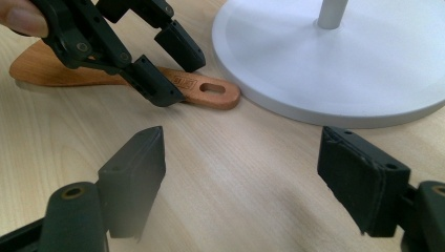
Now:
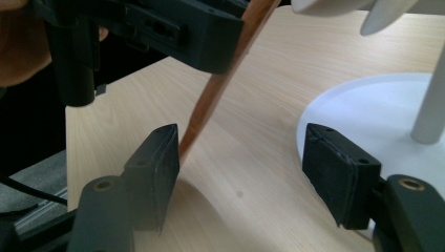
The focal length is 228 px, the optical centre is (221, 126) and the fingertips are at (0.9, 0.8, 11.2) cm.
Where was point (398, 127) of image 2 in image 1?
[307, 16]
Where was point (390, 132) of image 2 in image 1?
[301, 21]
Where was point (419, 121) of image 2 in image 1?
[323, 9]
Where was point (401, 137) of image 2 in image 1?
[310, 25]
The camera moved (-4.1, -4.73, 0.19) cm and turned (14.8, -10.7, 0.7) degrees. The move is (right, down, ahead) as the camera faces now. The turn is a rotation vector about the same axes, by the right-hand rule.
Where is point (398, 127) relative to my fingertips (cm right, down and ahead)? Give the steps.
In image 1: (307, 16)
Lens distortion: small
Corrected for the turn = (307, 16) rotated by (-14.8, 10.7, -0.7) degrees = (349, 74)
Shift in y = 74 - 127 = -53 px
Pixels from centre = 74 - 126 = -52 px
Depth = (focal length · move down - pixels from centre · move ahead) / shift = (228 · (-4.73) - (-52) · 0.19) / (-53) = (-1078.44 - (-9.88)) / (-53) = -1068.56 / (-53) = 20.2 cm
Right of the camera = (x - centre x) · depth / focal length = (398 - 221) · 20.2 / 228 = 15.7 cm
Down from the camera = (y - centre y) · depth / focal length = (127 - 126) · 20.2 / 228 = 0.1 cm
From the fingertips = (right, down, depth) - fingertips = (15.7, 0.1, 20.2) - (0.9, 0.8, 11.2) = (14.8, -0.7, 9.0) cm
If I closed now, would that point be between the fingertips? no
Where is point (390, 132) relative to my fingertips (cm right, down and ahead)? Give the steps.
In image 1: (301, 21)
Lens distortion: small
Corrected for the turn = (301, 21) rotated by (-14.8, 10.7, -0.7) degrees = (343, 79)
Shift in y = 79 - 132 = -53 px
Pixels from centre = 79 - 126 = -47 px
Depth = (focal length · move down - pixels from centre · move ahead) / shift = (228 · (-4.73) - (-47) · 0.19) / (-53) = (-1078.44 - (-8.93)) / (-53) = -1069.51 / (-53) = 20.2 cm
Right of the camera ≈ 15.2 cm
Down from the camera ≈ 0.6 cm
From the fingertips = (right, down, depth) - fingertips = (15.2, 0.6, 20.2) - (0.9, 0.8, 11.2) = (14.3, -0.2, 9.0) cm
If I closed now, would that point be between the fingertips? no
